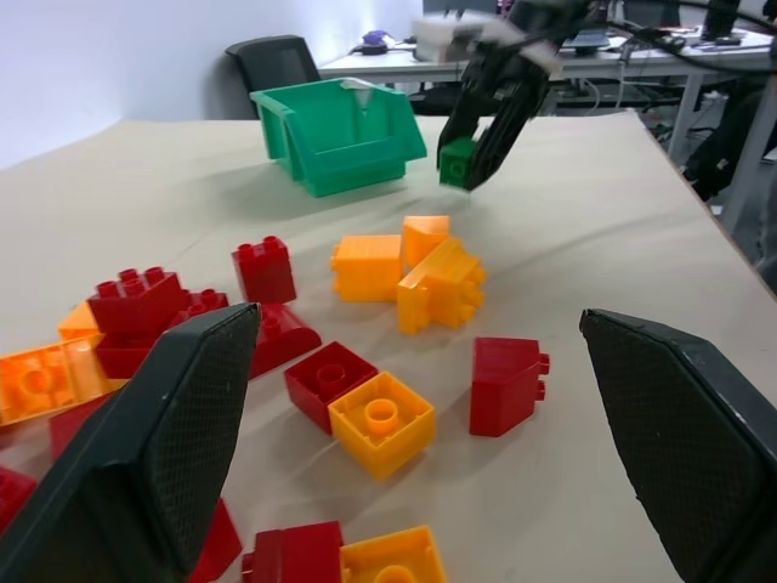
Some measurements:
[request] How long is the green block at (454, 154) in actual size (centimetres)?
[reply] 3.9
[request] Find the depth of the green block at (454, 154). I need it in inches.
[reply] 15.4
